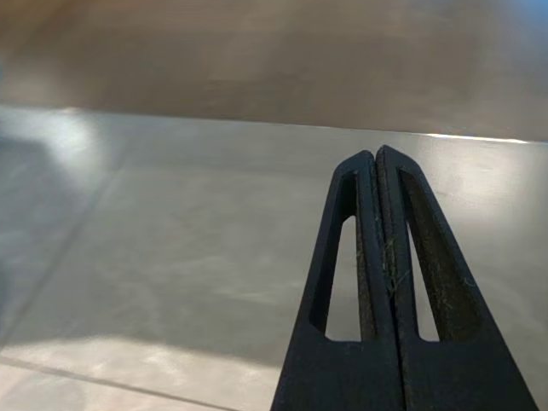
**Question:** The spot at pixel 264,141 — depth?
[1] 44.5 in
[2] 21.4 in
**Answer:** [1] 44.5 in

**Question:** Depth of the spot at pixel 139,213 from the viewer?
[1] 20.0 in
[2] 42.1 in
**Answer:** [2] 42.1 in

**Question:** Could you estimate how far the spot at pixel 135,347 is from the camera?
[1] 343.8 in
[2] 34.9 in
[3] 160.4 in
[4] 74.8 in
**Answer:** [2] 34.9 in

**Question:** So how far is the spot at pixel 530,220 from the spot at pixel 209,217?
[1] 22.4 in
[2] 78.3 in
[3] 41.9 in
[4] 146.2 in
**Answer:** [1] 22.4 in

